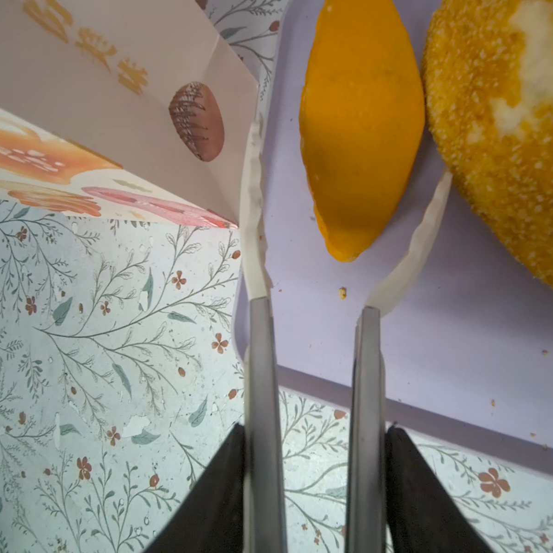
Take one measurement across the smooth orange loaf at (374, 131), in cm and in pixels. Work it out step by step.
Actual span: about 6.5 cm
Opposite edges: (299, 131), (423, 131)
Span in pixels = 423 - 299 = 124 px
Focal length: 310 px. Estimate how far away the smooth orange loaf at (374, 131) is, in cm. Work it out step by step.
Distance = focal length * actual span / span in pixels = 310 * 6.5 / 124 = 16.2 cm
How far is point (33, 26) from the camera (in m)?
0.120
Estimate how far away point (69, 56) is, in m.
0.131
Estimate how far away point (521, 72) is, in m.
0.121
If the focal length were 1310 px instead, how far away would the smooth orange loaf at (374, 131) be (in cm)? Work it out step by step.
Distance = focal length * actual span / span in pixels = 1310 * 6.5 / 124 = 68.7 cm
